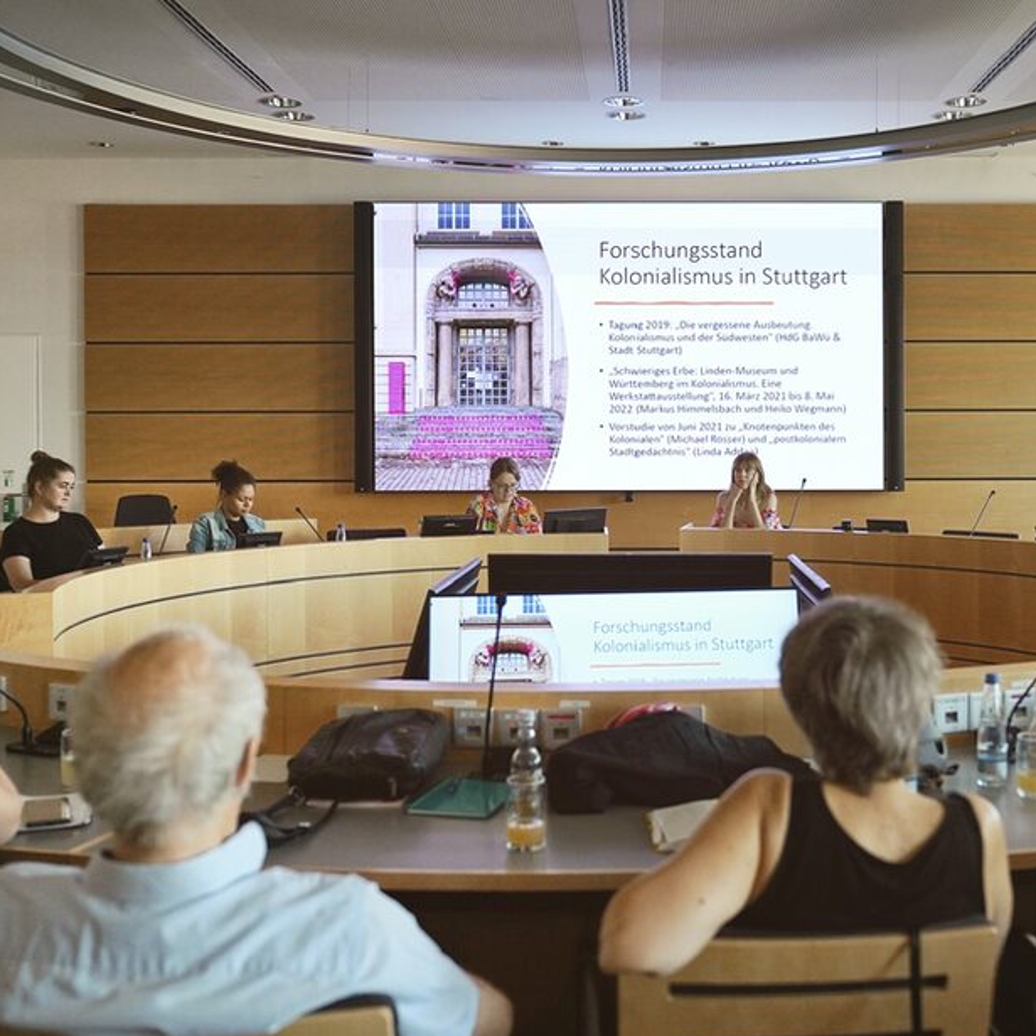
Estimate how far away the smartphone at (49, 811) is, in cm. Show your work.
Edge pixels: (21, 813), (72, 813)
Real size parallel to the image plane ≈ 9.0 cm
Size in pixels = 72 − 21 = 51 px
Focal length ≈ 1230 px
Depth = focal length × real size ÷ size in pixels = 1230 × 9.0 ÷ 51 = 217.1 cm
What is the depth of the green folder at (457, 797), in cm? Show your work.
Edge pixels: (410, 802), (504, 807)
Real size parallel to the image plane ≈ 17.9 cm
Size in pixels = √((504 − 410)² + (807 − 802)²) = 94 px
Depth = focal length × real size ÷ size in pixels = 1230 × 17.9 ÷ 94 = 234.2 cm
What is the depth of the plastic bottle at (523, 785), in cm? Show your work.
Edge pixels: (526, 719), (526, 853)
Real size parallel to the image plane ≈ 23.0 cm
Size in pixels = 853 − 719 = 134 px
Depth = focal length × real size ÷ size in pixels = 1230 × 23.0 ÷ 134 = 211.1 cm
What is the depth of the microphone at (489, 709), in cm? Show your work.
Edge pixels: (497, 594), (487, 780)
Real size parallel to the image plane ≈ 39.0 cm
Size in pixels = √((497 − 487)² + (780 − 594)²) = 186 px
Depth = focal length × real size ÷ size in pixels = 1230 × 39.0 ÷ 186 = 257.9 cm
